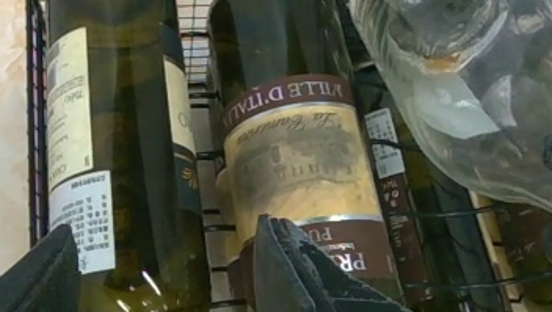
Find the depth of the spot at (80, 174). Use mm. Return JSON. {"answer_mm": 299}
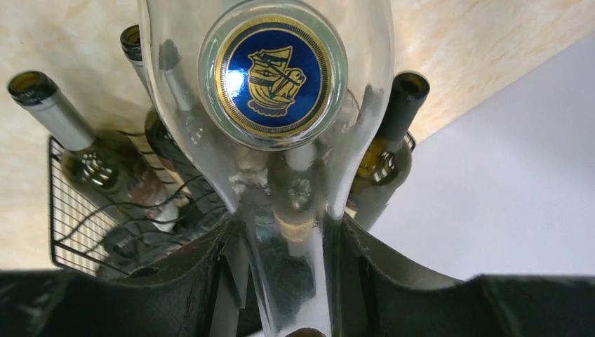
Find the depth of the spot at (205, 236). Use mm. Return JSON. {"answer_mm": 101}
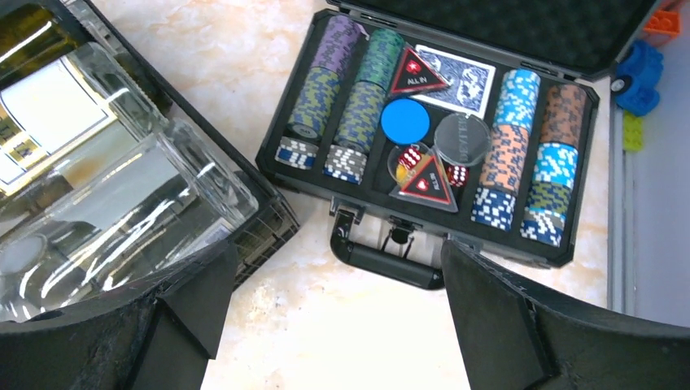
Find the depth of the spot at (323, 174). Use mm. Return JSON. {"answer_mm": 359}
